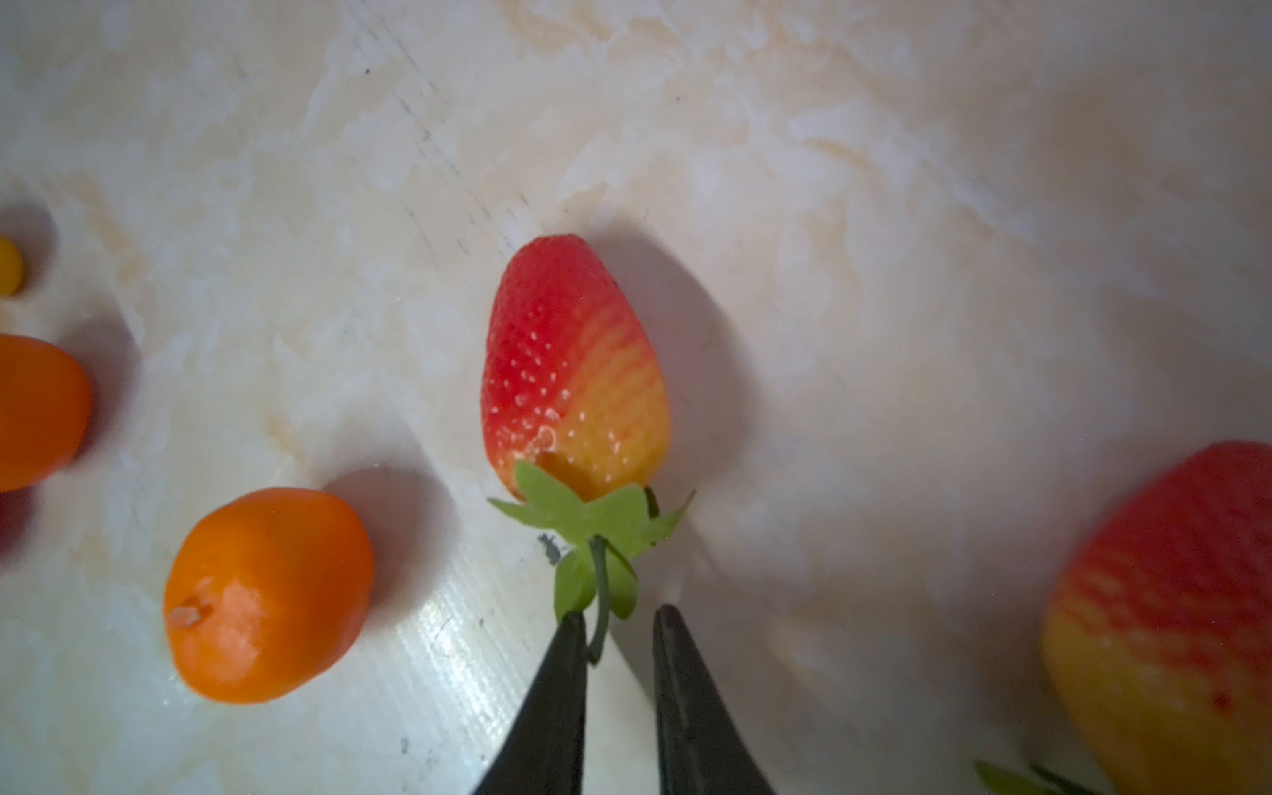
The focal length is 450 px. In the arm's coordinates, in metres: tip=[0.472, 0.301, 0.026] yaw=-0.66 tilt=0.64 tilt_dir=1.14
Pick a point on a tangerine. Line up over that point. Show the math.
Tangerine: pixel (269, 596)
Going straight down, the gripper lands at: (614, 627)
Gap right in the image ~ -0.068 m
Gap up in the image ~ 0.008 m
Image right, in the arm's axes = (cos(yaw), sin(yaw)) = (cos(-0.66), sin(-0.66)) = (0.790, -0.613)
Image up, in the arm's axes = (-sin(yaw), cos(yaw)) = (0.613, 0.790)
Move = gap right * image right + gap up * image up = -0.068 * (0.790, -0.613) + 0.008 * (0.613, 0.790) = (-0.049, 0.048) m
Goal = tip + move = (0.472, 0.301) + (-0.049, 0.048) = (0.423, 0.349) m
Length of the move = sqrt((-0.049)**2 + 0.048**2) = 0.069 m
Lined up before moving (within 0.02 m)? 0.069 >= 0.02, so no
